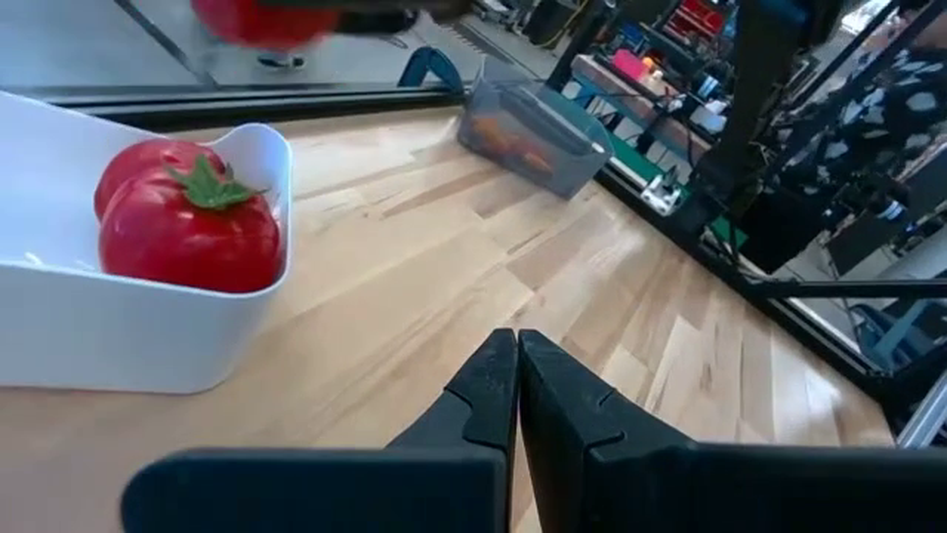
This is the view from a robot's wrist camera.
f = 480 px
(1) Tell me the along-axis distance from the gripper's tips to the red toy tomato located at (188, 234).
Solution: 9.4 centimetres
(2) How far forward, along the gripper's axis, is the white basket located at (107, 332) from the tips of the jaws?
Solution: 6.6 centimetres
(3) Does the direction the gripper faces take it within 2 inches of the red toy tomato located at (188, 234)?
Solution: No
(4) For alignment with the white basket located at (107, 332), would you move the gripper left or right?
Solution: Left
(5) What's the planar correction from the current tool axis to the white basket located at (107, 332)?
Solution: 15.2 centimetres left, 2.9 centimetres down
